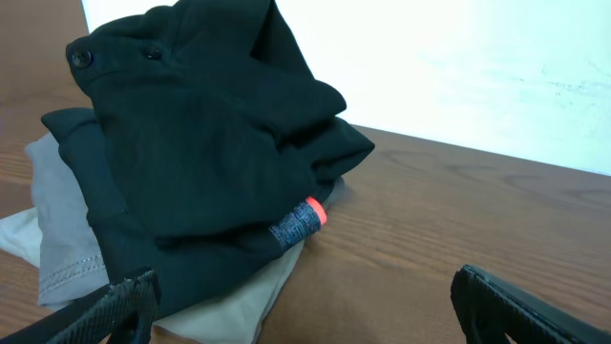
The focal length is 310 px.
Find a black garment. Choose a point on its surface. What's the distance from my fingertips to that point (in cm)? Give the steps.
Where the fingertips would meet: pixel (304, 282), depth ≈ 9.5 cm
Black garment: pixel (223, 141), depth ≈ 18.8 cm
Ahead = object depth − fingertip depth = 18.8 − 9.5 = 9.3 cm
Right of the fingertips ≈ -5.0 cm
Down from the fingertips ≈ -5.2 cm
Distance = √(ahead² + right² + down²) = √(9.3² + (-5.0)² + (-5.2)²) = 11.8 cm
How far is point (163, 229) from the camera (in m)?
0.171
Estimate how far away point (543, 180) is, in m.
0.525
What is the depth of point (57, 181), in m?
0.223
